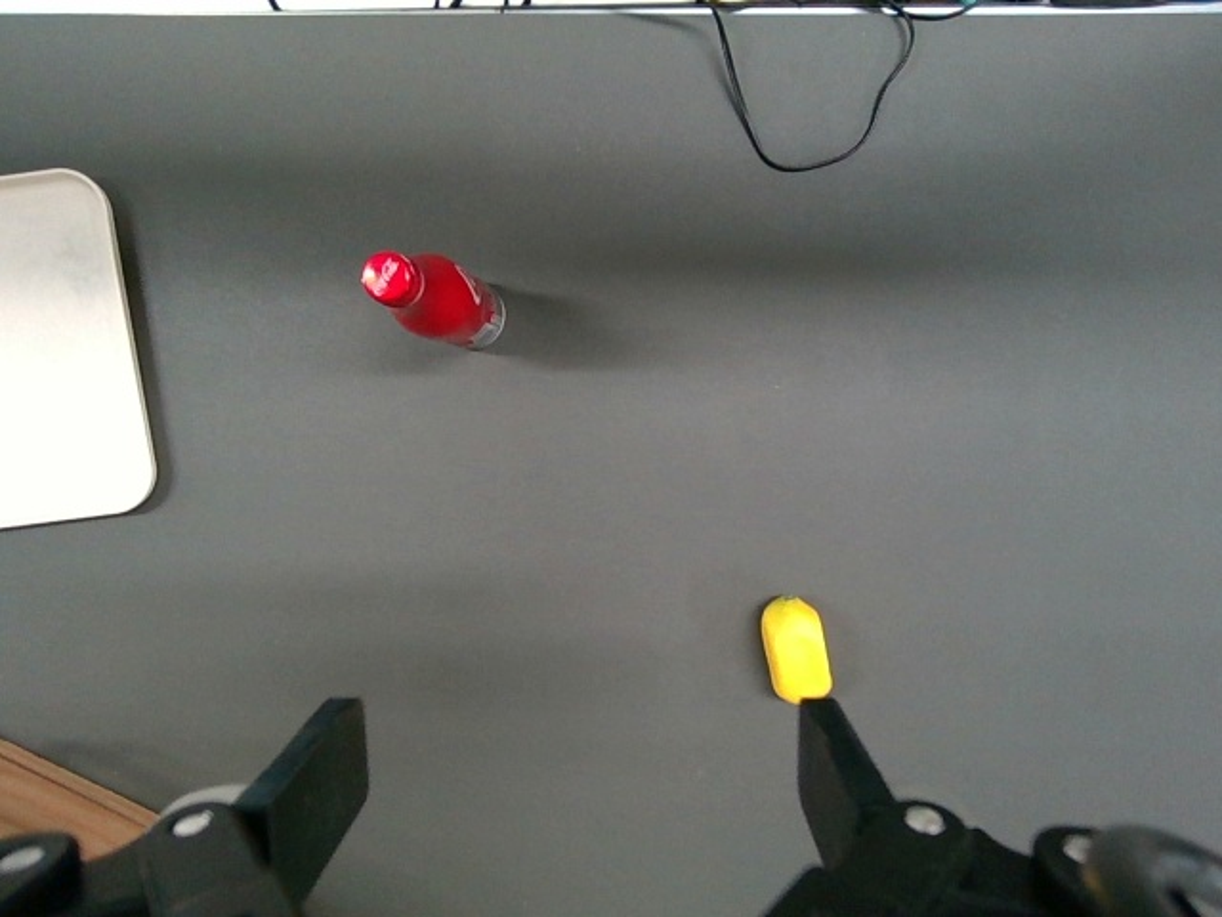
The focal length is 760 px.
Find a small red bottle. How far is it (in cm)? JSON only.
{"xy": [436, 298], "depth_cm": 44.0}
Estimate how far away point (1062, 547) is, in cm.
61.4
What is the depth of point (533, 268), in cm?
59.3
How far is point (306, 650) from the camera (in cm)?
62.8
